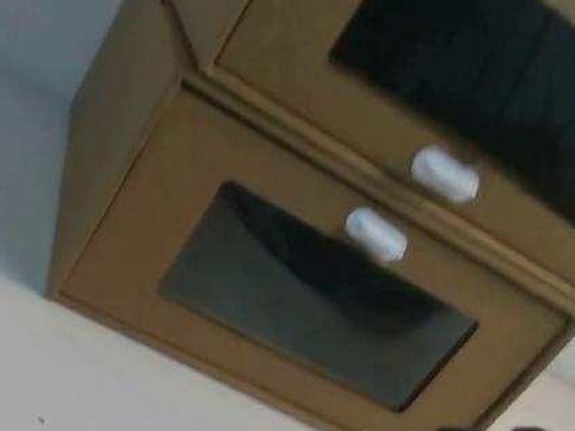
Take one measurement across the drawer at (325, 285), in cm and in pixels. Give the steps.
Physical size ~ 12.6 cm
Opposite edges: (263, 396), (371, 204)
Size in the image = sqrt((371 - 263)**2 + (396 - 204)**2) = 220 px
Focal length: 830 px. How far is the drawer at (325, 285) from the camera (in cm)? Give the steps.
Distance from the camera = focal length * physical size / size in the image = 830 * 12.6 / 220 = 47.5 cm
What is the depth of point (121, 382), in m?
0.425
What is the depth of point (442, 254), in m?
0.456
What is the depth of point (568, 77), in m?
0.416
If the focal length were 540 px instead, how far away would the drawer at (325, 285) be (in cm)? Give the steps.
Distance from the camera = focal length * physical size / size in the image = 540 * 12.6 / 220 = 30.9 cm
